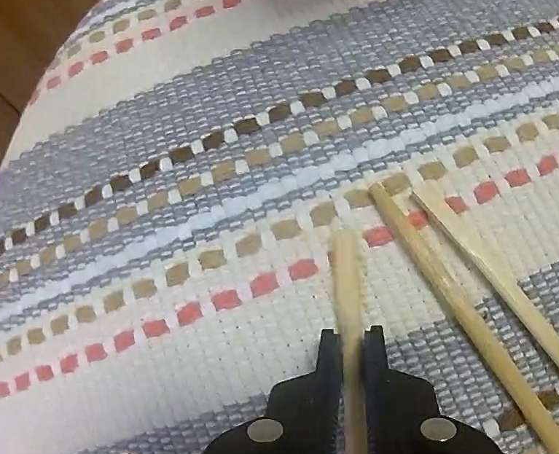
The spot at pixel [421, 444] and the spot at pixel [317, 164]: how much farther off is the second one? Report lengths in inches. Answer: 2.9 inches
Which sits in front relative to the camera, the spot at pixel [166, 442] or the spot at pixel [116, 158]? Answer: the spot at pixel [166, 442]
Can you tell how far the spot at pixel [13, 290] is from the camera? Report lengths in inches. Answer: 6.1 inches
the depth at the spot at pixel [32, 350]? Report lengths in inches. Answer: 5.7 inches
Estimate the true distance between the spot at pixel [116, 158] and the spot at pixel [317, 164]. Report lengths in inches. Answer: 3.0 inches
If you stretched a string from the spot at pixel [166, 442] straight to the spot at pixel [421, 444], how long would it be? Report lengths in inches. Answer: 3.4 inches
